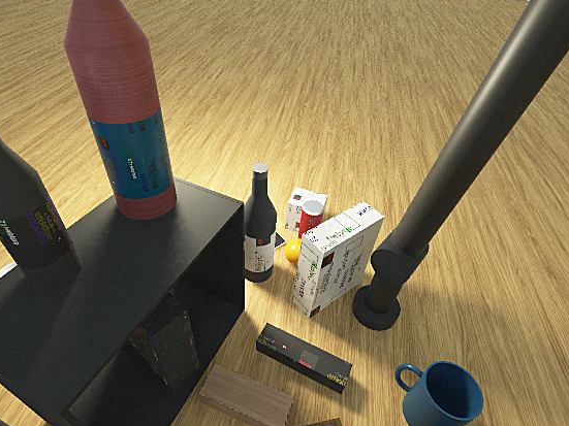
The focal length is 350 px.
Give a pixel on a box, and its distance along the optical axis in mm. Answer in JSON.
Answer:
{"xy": [304, 358], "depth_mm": 644}

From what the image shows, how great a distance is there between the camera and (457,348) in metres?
0.727

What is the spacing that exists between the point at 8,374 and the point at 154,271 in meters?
0.170

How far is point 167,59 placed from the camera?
6.015ft

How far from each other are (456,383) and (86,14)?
0.740 metres

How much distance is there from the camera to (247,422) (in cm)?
58.3

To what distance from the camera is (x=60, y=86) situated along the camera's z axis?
1509 mm

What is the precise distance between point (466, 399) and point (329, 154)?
856 mm

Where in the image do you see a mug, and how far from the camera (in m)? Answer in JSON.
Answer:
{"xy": [446, 394], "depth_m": 0.630}

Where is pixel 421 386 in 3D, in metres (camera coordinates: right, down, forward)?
(0.221, 0.279, 0.561)

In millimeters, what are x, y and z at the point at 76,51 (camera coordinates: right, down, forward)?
(-212, -165, 347)

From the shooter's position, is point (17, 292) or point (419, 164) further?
point (419, 164)

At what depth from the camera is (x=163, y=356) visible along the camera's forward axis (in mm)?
528

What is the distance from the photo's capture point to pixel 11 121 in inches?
49.75

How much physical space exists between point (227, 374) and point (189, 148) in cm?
83.1

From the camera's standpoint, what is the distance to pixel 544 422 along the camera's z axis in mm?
633

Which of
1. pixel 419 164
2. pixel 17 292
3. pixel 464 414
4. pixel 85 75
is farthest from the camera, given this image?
pixel 419 164

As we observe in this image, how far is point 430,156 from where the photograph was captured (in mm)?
1284

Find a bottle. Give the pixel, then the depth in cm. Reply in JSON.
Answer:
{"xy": [120, 96], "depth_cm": 37.9}

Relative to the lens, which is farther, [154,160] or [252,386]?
[252,386]

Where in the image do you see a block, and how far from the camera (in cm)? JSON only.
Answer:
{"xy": [247, 400], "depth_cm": 57.8}
